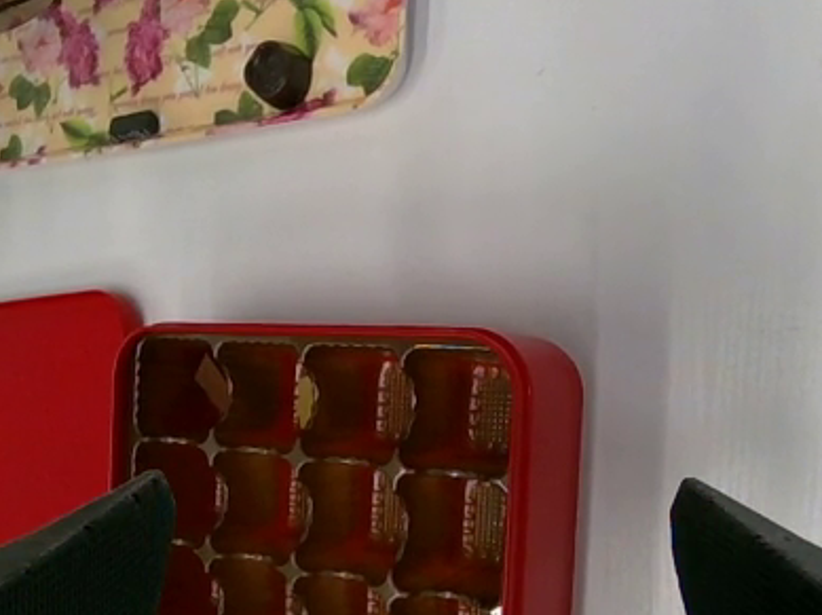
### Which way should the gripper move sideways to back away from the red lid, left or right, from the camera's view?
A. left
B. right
B.

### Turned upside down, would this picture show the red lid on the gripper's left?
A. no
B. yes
A.

